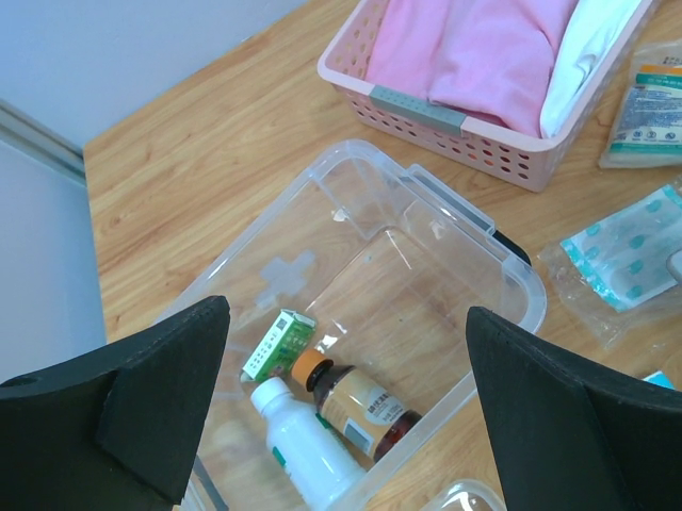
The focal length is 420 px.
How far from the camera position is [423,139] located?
0.368 m

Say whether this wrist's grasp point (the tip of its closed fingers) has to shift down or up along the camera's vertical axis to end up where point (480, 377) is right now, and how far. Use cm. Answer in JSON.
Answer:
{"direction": "down", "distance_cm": 1.9}

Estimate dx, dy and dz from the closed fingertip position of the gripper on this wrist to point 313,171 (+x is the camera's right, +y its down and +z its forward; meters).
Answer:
(-0.021, -0.075, 0.118)

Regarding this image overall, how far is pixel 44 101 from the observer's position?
1.618 ft

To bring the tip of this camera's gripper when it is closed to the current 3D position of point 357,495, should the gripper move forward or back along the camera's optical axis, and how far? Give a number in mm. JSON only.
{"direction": "forward", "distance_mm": 55}

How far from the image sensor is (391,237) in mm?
369

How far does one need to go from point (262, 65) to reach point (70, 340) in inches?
14.77

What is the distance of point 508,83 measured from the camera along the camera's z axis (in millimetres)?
285

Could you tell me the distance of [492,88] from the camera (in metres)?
0.285

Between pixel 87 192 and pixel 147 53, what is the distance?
0.188 meters

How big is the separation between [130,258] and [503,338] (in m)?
0.451

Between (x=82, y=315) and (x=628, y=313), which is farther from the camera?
(x=82, y=315)

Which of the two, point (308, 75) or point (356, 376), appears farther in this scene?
point (308, 75)

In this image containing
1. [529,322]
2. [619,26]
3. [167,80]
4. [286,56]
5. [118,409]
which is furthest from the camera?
[167,80]

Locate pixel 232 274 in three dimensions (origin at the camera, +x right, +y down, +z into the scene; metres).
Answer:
(-0.080, 0.010, 0.291)

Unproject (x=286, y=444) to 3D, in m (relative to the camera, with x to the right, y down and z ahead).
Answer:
(-0.043, 0.131, 0.293)

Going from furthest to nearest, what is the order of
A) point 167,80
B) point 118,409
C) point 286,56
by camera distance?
1. point 167,80
2. point 286,56
3. point 118,409

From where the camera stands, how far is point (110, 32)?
0.457 metres

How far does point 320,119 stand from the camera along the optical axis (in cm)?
44.0

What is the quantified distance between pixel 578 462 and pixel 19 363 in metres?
0.456

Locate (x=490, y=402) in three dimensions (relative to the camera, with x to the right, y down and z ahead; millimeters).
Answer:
(42, 42, 122)

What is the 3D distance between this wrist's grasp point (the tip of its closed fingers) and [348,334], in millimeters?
208

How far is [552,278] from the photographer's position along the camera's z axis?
313 mm

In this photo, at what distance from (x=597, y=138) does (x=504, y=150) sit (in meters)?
0.097

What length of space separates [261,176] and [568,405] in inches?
15.85

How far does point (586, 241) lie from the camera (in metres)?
0.313

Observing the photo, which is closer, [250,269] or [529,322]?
[529,322]
